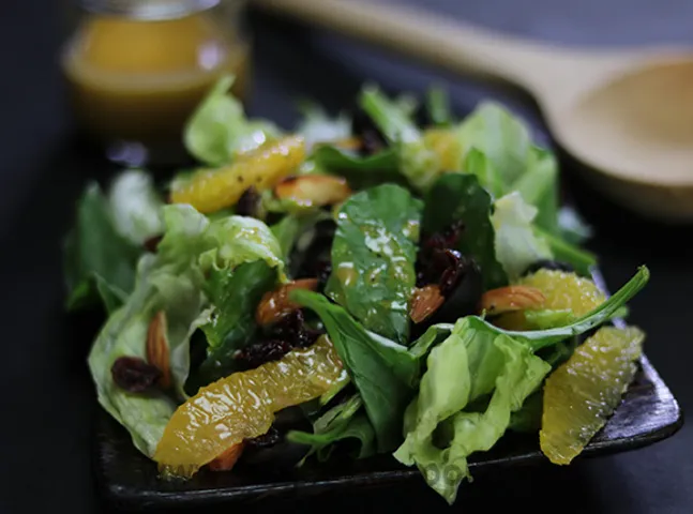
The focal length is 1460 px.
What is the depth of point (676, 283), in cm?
52.4
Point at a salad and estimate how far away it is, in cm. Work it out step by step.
Location: (347, 291)
Edge pixels: (69, 283), (626, 304)
Span in pixels = √((626 - 69)² + (304 - 283)²) = 557 px
Real span ≈ 16.6 cm
Distance = focal length · real span / span in pixels = 1460 · 16.6 / 557 = 43.5 cm
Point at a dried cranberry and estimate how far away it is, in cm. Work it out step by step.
Location: (262, 352)
Edge pixels: (236, 359), (290, 345)
Span in pixels = √((290 - 236)² + (359 - 345)²) = 56 px
Real span ≈ 1.6 cm
Distance = focal length · real span / span in pixels = 1460 · 1.6 / 56 = 41.7 cm
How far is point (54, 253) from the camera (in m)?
0.550
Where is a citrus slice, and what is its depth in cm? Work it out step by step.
Location: (243, 407)
Edge pixels: (153, 458), (335, 351)
Span in pixels = √((335 - 153)² + (458 - 351)²) = 211 px
Real span ≈ 5.8 cm
Distance = focal length · real span / span in pixels = 1460 · 5.8 / 211 = 40.1 cm
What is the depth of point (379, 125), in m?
0.528
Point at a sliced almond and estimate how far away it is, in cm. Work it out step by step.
Location: (159, 347)
Edge pixels: (156, 313), (163, 388)
Span in pixels = √((163 - 156)² + (388 - 313)²) = 75 px
Real span ≈ 2.3 cm
Distance = focal length · real span / span in pixels = 1460 · 2.3 / 75 = 44.8 cm
